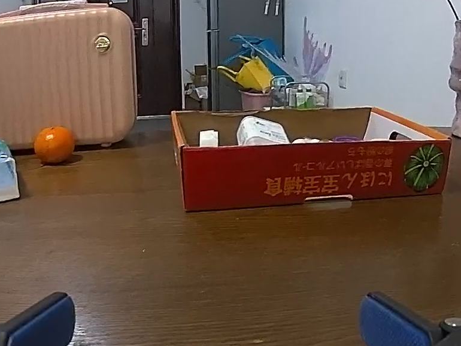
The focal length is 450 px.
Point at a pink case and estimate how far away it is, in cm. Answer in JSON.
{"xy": [48, 74], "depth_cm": 66.0}
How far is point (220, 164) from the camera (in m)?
0.445
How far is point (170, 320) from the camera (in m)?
0.287
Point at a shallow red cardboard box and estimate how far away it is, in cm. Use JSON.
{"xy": [311, 182], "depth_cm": 46.6}
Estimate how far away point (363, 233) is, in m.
0.406
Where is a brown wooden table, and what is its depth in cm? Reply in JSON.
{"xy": [221, 266], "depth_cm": 35.4}
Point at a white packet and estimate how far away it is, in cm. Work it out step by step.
Location: (260, 131)
Opposite edges: (236, 130), (284, 130)
Size in pixels = 284 - 236 = 48 px
True size ≈ 6.3 cm
Depth = focal length × true size / size in pixels = 450 × 6.3 / 48 = 59.1 cm
